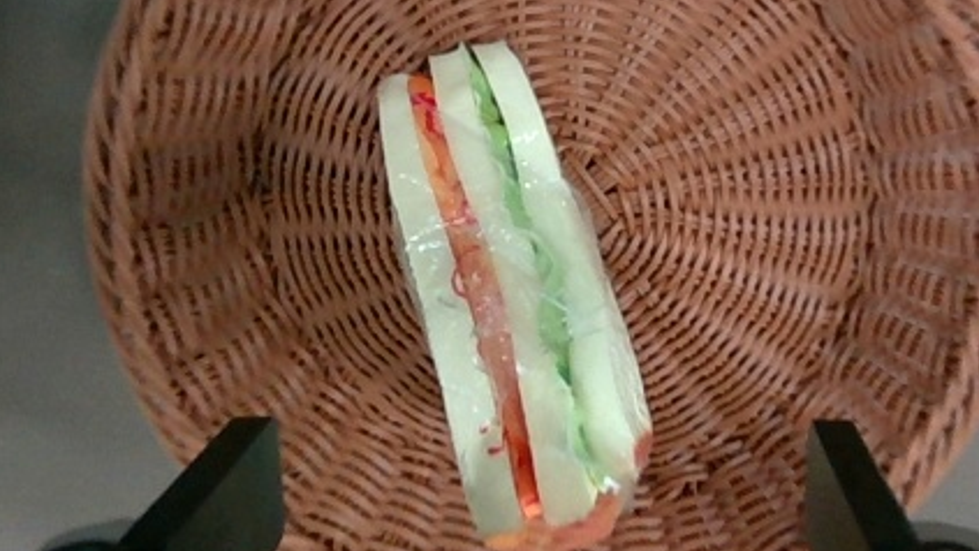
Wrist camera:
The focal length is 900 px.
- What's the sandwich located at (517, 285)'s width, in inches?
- Something like 2.0 inches.
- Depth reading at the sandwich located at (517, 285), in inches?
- The sandwich located at (517, 285) sits about 9.5 inches away.
